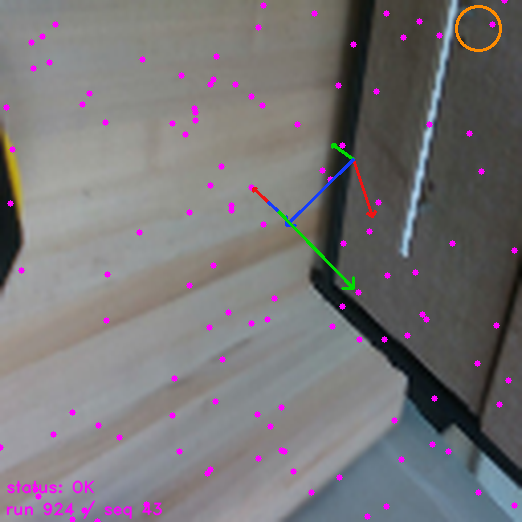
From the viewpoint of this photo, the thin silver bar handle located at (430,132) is 474 millimetres away.
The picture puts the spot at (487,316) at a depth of 477 millimetres.
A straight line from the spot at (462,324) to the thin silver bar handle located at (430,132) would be 144 millimetres long.
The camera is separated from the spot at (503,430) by 477 millimetres.
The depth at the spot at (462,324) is 497 millimetres.
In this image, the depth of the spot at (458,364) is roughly 508 millimetres.
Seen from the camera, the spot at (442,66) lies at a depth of 450 millimetres.
